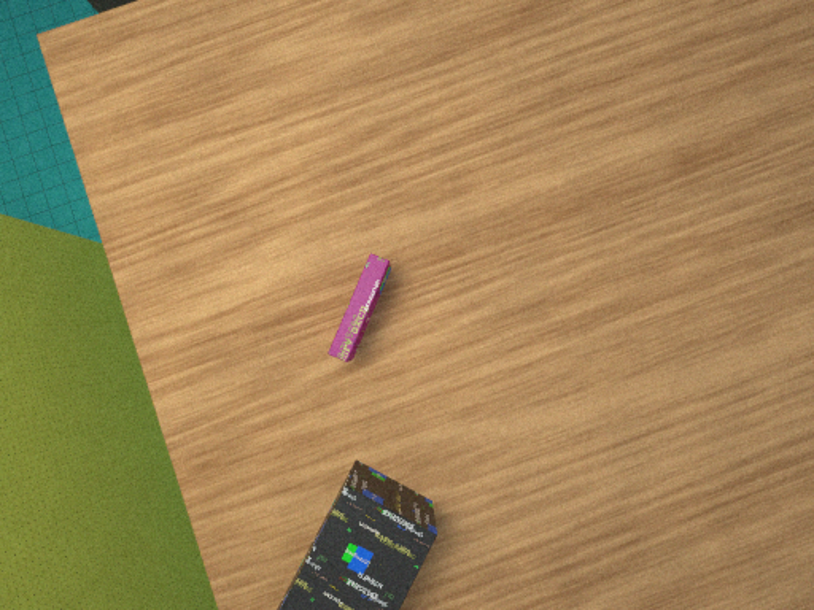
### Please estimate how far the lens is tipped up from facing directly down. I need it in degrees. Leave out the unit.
4

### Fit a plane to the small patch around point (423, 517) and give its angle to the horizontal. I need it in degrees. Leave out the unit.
90

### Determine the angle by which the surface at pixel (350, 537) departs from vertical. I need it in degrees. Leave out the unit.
90

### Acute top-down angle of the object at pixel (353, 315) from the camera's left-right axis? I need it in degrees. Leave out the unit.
67

